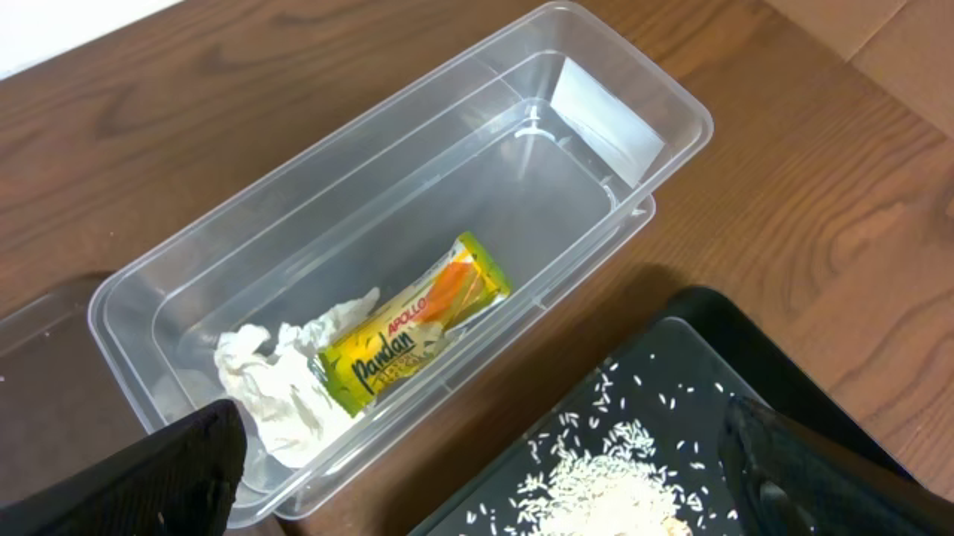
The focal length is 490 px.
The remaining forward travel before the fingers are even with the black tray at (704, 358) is 0.198 metres.
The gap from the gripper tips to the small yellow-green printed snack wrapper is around 0.212 metres.
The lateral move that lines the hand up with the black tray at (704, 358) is 0.154 metres to the right.
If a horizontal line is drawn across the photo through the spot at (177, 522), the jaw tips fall above it.
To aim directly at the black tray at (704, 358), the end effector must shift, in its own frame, down.
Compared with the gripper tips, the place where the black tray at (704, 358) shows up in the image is higher.
